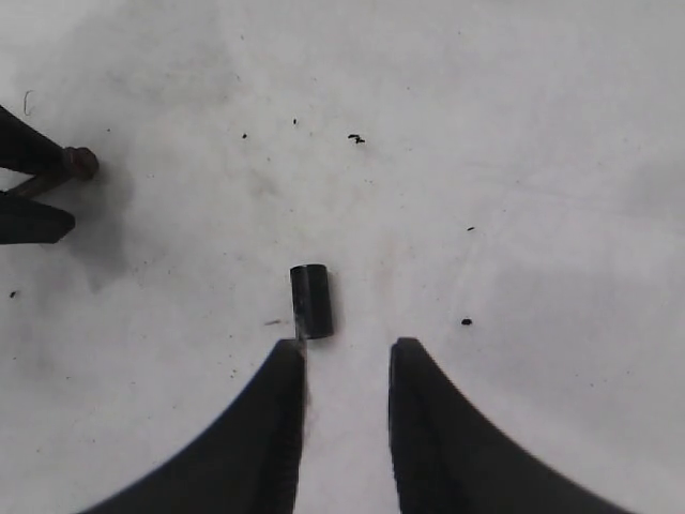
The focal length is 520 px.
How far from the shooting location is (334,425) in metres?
0.245

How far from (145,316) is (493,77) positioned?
0.718ft

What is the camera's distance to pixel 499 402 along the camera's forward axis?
0.236 m

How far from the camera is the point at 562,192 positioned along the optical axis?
253 mm

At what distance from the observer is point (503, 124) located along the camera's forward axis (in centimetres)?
26.6

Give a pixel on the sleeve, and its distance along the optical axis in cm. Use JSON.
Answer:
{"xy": [311, 303], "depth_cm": 24.7}

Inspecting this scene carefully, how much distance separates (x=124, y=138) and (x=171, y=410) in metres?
0.153

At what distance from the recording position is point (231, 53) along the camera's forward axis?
303mm

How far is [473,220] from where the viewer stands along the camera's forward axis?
10.13 inches

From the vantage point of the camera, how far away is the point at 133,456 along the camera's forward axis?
25.7 centimetres

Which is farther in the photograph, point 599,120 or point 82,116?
point 82,116

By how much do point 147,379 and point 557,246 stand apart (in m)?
0.211

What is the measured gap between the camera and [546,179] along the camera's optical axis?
256 mm

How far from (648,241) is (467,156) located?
9.1 cm

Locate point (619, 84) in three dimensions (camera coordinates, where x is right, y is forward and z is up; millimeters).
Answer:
(134, 262, 74)

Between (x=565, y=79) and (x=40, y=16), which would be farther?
(x=40, y=16)

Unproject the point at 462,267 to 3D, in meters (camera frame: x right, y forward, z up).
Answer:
(0.056, 0.253, -0.016)

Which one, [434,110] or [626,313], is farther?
[434,110]
